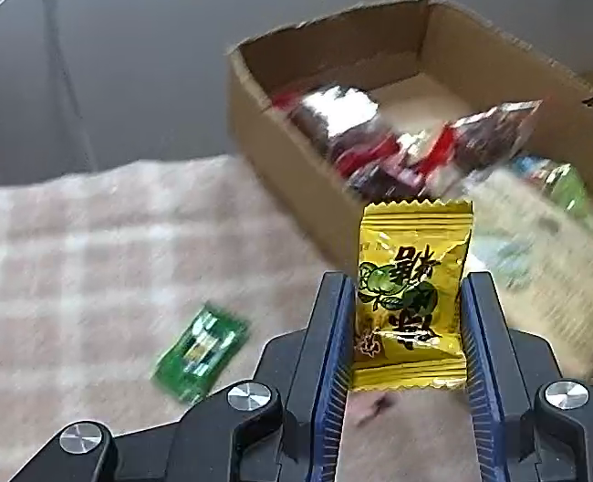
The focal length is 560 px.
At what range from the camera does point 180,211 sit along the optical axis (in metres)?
0.306

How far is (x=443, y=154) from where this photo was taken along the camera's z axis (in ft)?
0.930

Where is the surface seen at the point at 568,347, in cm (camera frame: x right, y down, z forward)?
(10.7, 4.6, 20.5)

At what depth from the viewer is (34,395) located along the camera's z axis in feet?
0.756

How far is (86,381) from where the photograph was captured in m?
0.238

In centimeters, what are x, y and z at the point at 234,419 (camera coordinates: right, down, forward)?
(-1.0, 2.7, 8.1)

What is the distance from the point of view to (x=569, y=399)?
0.076m

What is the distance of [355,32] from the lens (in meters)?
0.352

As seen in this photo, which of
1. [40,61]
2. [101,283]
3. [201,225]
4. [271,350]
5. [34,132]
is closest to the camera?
[271,350]

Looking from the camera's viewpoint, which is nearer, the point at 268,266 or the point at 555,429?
the point at 555,429

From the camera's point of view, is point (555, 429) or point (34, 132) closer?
point (555, 429)

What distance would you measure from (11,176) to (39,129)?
105 millimetres

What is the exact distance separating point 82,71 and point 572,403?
73.6 cm

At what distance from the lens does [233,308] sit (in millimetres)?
268

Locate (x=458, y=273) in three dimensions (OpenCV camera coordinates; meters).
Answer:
(0.035, 0.008, 0.120)

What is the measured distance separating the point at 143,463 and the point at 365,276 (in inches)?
2.66

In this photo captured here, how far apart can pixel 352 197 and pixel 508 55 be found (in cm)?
18.2

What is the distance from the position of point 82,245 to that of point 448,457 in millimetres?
206

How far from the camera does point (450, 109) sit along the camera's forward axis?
37.1 cm

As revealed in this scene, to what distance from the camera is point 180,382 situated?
238 mm

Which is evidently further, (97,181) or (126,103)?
(126,103)

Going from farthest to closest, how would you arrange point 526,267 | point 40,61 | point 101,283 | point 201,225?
point 40,61
point 201,225
point 101,283
point 526,267

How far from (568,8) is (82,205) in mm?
815
